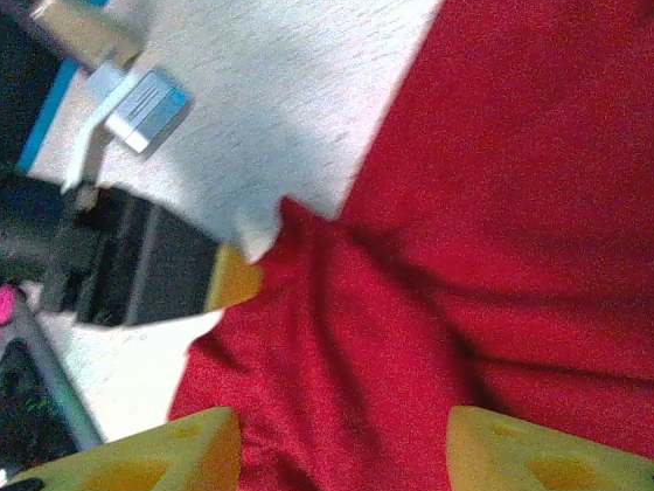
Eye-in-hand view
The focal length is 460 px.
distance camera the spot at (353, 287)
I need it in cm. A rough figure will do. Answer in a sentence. Looking through the camera, the spot at (353, 287) is about 23 centimetres away.
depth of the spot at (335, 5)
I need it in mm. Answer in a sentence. Measured from the camera, the spot at (335, 5) is 316 millimetres away.
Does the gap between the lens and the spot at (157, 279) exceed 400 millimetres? No.
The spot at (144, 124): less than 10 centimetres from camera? No.
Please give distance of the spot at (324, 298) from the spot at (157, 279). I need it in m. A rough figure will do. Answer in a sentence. The direct distance between the spot at (324, 298) and the spot at (157, 279) works out to 0.08 metres.
